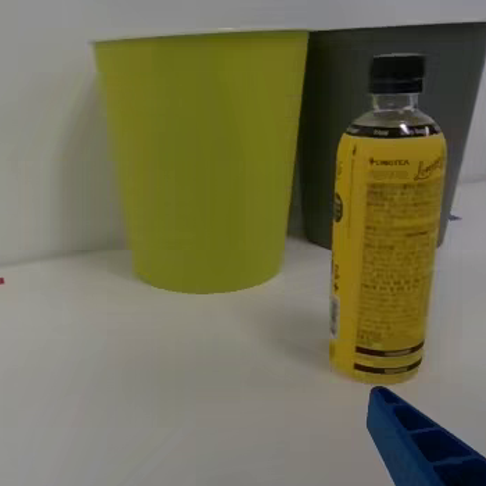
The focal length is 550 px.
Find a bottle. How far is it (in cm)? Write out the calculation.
Position in the image: (389, 177)
Edges: (334, 214), (438, 221)
Span in the image = √((438 − 334)² + (221 − 214)²) = 104 px
Actual span ≈ 6.0 cm
Distance from the camera = focal length × actual span / span in the image = 550 × 6.0 / 104 = 31.7 cm
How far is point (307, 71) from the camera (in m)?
0.540
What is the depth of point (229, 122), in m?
0.449
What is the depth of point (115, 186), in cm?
62.8
